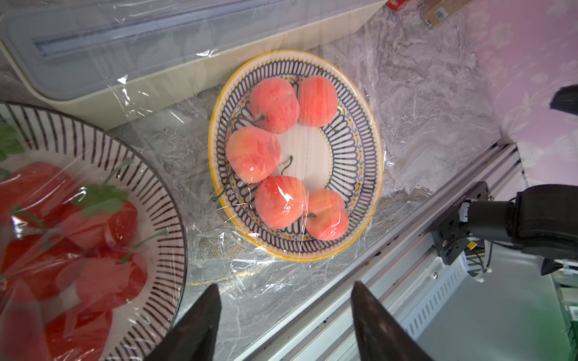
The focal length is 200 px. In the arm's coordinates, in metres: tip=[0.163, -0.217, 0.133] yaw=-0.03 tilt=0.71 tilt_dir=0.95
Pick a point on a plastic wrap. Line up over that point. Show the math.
Plastic wrap: at (400, 72)
Spot straight below the gripper: (234, 242)
Gap right in the picture ≈ 0.274 m
Gap up in the picture ≈ 0.242 m
Picture right, in the arm's axes = (cos(yaw), sin(yaw)) = (cos(-0.03), sin(-0.03)) = (1.000, -0.030)
Picture up, in the arm's axes = (-sin(yaw), cos(yaw)) = (0.030, 1.000)
Move = gap right × picture right + gap up × picture up = 0.274 × (1.000, -0.030) + 0.242 × (0.030, 1.000) = (0.281, 0.234) m
Target = tip + move = (0.163, -0.217) + (0.281, 0.234) = (0.444, 0.017) m
Length of the move = √(0.281² + 0.234²) = 0.366 m
Lined up to begin with (within 0.02 m)? 0.366 ≥ 0.02, so no
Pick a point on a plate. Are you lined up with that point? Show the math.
Plate: at (336, 152)
Spot straight below the gripper: (234, 242)
Gap right in the picture ≈ 0.124 m
Gap up in the picture ≈ 0.097 m
Picture right, in the arm's axes = (cos(yaw), sin(yaw)) = (cos(-0.03), sin(-0.03)) = (1.000, -0.030)
Picture up, in the arm's axes = (-sin(yaw), cos(yaw)) = (0.030, 1.000)
Move = gap right × picture right + gap up × picture up = 0.124 × (1.000, -0.030) + 0.097 × (0.030, 1.000) = (0.127, 0.093) m
Target = tip + move = (0.163, -0.217) + (0.127, 0.093) = (0.290, -0.124) m
Length of the move = √(0.127² + 0.093²) = 0.157 m
Lined up (within 0.02 m)? 0.157 ≥ 0.02, so no
